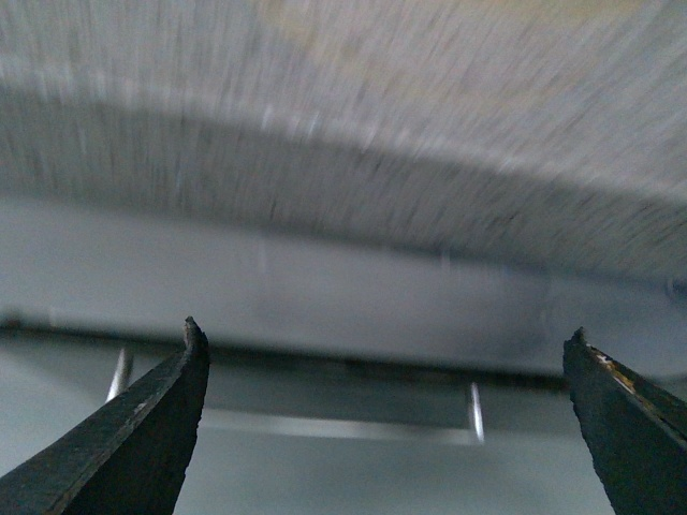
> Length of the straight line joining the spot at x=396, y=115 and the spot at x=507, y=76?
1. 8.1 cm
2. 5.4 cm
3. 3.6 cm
3.
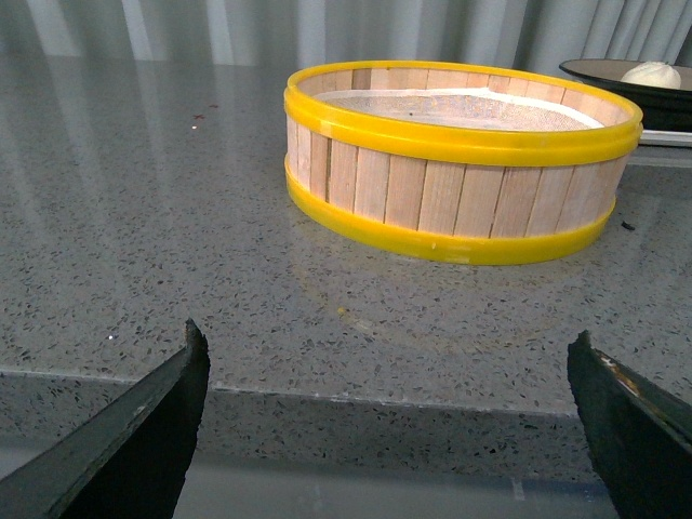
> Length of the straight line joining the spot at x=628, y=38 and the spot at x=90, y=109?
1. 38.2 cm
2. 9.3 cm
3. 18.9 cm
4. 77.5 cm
4.
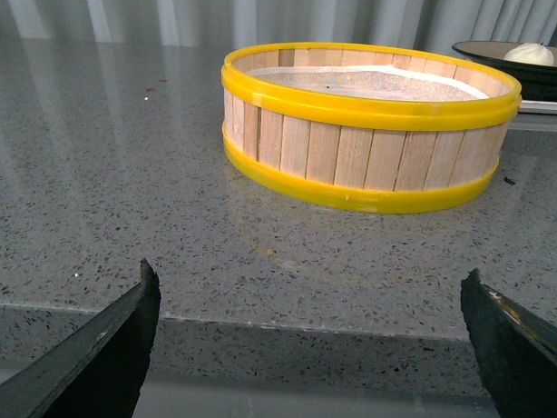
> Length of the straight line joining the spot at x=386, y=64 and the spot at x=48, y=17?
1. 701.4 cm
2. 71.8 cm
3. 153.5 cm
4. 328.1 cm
2.
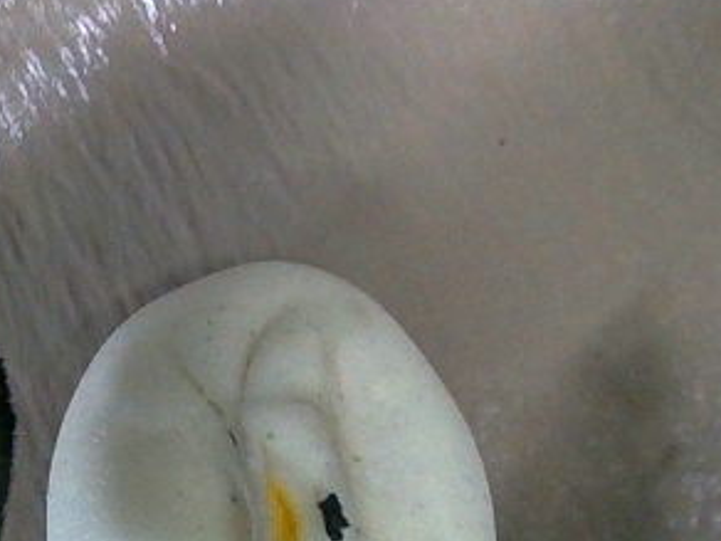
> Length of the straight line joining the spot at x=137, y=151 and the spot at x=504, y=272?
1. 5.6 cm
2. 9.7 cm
1.
